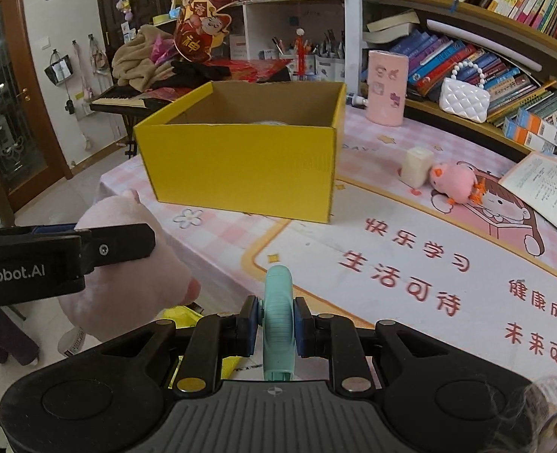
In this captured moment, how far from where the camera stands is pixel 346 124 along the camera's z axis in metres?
0.567

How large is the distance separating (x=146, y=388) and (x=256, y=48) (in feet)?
3.494

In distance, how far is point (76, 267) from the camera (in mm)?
86

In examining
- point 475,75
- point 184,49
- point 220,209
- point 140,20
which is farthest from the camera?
point 140,20

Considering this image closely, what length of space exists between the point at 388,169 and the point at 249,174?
240 mm

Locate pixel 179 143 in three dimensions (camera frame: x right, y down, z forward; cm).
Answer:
(-11.4, -9.7, 30.0)

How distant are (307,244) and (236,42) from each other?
941 mm

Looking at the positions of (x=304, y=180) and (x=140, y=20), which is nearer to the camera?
(x=304, y=180)

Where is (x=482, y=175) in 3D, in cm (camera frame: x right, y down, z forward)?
(38.1, -9.8, 41.7)

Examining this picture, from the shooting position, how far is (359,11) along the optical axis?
518 mm

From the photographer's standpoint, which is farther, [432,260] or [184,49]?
[184,49]

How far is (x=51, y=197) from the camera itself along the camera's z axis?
1.862 m

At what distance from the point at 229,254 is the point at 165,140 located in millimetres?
154

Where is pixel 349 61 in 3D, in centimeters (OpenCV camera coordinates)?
(18.5, -42.7, 62.2)

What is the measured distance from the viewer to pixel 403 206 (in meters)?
0.351

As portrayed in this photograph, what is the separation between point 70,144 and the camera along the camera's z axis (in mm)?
1962

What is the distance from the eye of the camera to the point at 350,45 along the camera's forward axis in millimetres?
591

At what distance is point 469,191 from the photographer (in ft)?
1.068

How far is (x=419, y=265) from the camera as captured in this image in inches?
10.85

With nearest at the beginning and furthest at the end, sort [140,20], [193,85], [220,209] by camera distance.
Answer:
[220,209] < [193,85] < [140,20]

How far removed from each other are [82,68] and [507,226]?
2.838m

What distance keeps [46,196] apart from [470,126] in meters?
2.891

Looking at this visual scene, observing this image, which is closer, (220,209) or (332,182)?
(332,182)
